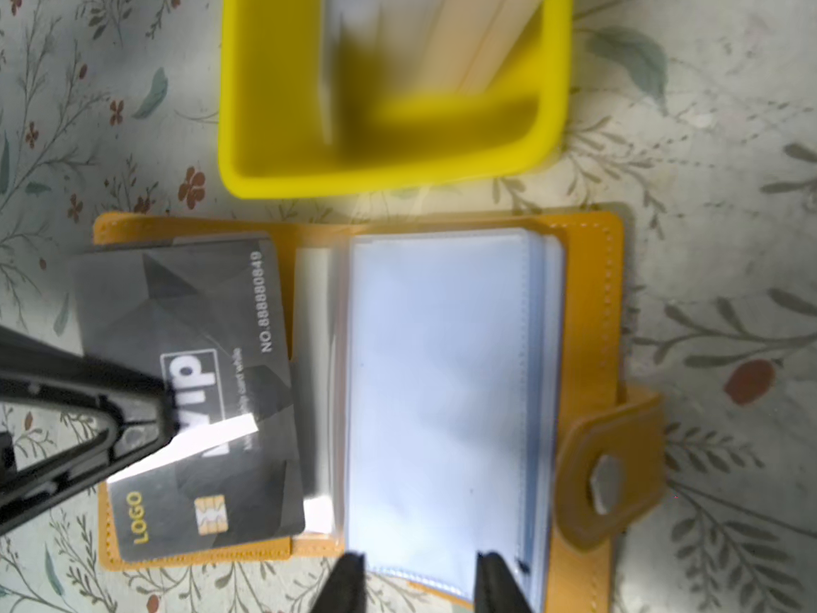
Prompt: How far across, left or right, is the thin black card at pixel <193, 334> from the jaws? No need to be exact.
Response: Left: 63 millimetres.

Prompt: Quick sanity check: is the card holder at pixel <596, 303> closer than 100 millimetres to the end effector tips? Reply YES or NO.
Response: YES.

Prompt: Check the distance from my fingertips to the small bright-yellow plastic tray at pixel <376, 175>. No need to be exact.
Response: 81 millimetres.

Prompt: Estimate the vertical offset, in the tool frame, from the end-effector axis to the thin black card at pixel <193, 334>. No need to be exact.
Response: Up: 21 millimetres.

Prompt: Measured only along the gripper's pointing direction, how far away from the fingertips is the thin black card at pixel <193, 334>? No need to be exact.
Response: 56 millimetres.

